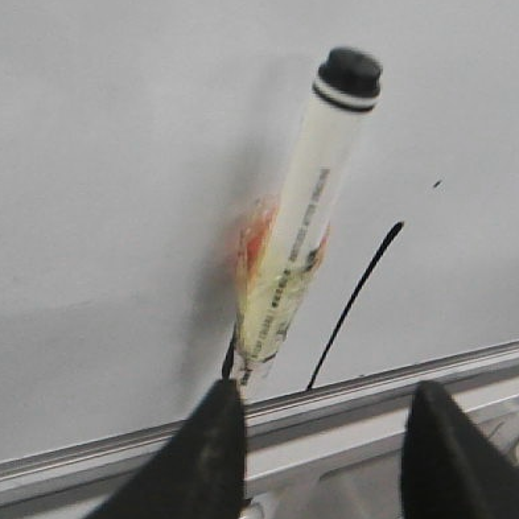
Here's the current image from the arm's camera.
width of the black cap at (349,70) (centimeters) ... 1.3
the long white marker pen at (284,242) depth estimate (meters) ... 0.173
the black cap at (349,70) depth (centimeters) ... 14.7
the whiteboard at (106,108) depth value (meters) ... 0.147
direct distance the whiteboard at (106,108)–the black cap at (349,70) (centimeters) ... 5.5
